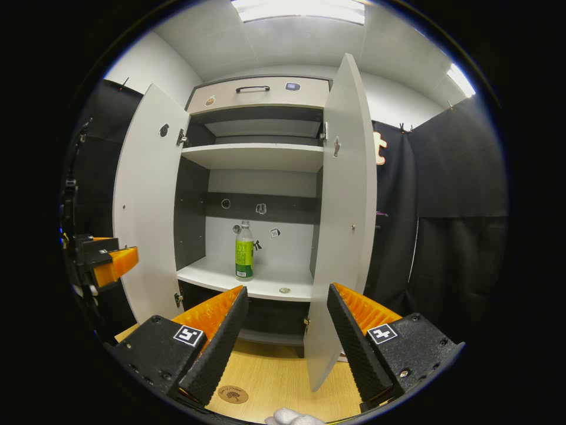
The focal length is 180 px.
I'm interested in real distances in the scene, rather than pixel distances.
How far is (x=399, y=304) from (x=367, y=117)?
4.564 feet

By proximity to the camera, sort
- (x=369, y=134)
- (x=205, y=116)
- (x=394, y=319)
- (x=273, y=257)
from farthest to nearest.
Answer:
(x=273, y=257), (x=205, y=116), (x=369, y=134), (x=394, y=319)

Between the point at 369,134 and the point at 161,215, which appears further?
the point at 161,215

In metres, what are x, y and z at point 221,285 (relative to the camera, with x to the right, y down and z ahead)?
(-0.194, 0.255, 0.491)

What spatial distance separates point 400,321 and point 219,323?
10.8 centimetres

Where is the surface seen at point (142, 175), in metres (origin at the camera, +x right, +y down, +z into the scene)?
(-0.366, -0.122, 0.340)

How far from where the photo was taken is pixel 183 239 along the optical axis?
574mm

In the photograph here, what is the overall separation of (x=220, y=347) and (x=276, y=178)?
75.2cm

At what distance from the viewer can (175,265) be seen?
1.641 feet

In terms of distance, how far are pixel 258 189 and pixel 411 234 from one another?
103.3 centimetres

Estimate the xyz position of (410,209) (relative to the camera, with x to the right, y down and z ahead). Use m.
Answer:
(0.857, -0.043, 0.968)

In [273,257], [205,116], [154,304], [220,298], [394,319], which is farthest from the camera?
[273,257]

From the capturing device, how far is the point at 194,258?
642 millimetres

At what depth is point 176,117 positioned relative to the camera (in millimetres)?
411

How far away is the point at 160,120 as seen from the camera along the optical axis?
33.5cm

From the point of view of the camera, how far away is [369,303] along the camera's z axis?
9.8 cm

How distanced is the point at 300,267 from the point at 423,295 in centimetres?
91.1

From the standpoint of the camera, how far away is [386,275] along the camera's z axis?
0.953m

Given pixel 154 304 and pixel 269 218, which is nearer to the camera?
pixel 154 304

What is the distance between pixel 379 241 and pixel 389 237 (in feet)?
0.259

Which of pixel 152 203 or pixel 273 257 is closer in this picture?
pixel 152 203

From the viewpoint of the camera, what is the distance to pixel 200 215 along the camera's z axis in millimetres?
704

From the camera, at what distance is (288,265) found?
760 mm
